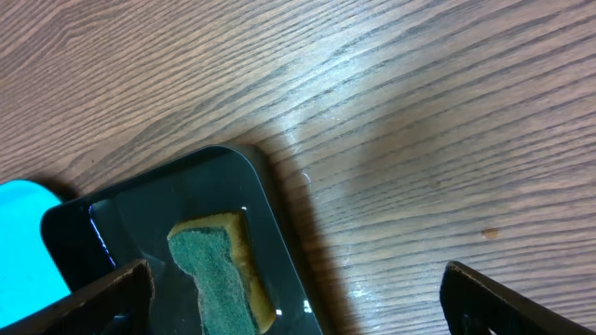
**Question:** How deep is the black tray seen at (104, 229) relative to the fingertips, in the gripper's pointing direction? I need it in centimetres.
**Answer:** 14 centimetres

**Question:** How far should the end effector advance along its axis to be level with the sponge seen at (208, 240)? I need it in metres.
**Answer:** 0.09 metres

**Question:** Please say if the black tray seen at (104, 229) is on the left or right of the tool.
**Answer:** left

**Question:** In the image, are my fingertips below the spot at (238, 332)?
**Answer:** no

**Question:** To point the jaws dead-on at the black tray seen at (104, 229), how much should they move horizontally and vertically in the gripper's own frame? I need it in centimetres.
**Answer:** left: 17 centimetres, down: 9 centimetres

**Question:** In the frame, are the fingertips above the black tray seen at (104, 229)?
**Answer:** no

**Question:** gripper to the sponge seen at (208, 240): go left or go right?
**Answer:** left

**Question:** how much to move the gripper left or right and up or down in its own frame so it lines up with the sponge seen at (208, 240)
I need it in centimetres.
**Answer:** left: 6 centimetres, down: 6 centimetres

